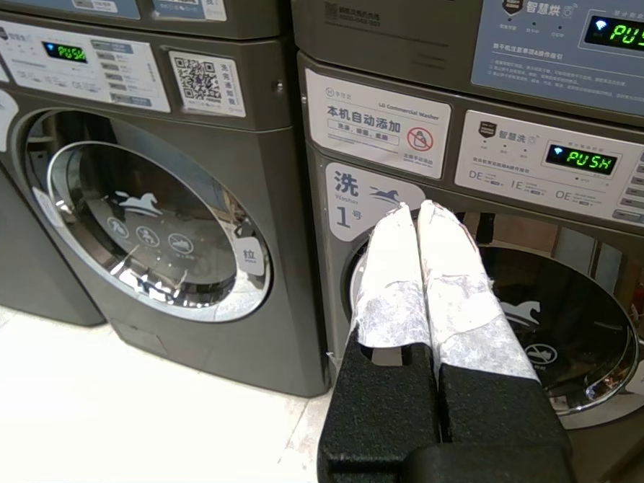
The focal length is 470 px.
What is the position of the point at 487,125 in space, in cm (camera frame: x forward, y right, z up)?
(49.7, 18.2, 12.8)

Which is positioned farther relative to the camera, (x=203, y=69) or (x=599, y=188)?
(x=203, y=69)

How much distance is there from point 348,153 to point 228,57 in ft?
0.653

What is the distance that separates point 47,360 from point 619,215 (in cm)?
154.1

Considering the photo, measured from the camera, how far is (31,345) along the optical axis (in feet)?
4.952

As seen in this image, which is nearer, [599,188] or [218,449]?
[599,188]

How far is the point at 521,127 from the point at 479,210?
13.2cm

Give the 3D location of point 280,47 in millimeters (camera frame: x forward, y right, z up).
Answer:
(617, -53, 252)

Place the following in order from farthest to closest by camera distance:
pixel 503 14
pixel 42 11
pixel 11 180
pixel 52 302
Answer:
pixel 52 302, pixel 11 180, pixel 42 11, pixel 503 14

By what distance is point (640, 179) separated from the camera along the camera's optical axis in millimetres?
461

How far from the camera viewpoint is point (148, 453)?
4.157 feet

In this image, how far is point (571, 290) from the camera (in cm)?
62.9

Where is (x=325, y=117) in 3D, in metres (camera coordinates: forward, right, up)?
(0.601, 0.006, 0.159)

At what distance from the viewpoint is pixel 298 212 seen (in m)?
0.825

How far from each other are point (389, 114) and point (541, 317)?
400 mm

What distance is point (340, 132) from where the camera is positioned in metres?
0.605

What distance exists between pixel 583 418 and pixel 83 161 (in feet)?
3.369

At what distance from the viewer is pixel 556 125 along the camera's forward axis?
463 mm

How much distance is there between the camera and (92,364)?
4.758 feet

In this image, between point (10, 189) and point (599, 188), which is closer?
point (599, 188)

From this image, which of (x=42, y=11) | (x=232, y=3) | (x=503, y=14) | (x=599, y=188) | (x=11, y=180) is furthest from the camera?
(x=11, y=180)

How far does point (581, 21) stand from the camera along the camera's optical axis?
0.389 meters

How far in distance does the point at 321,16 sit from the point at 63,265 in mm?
1115
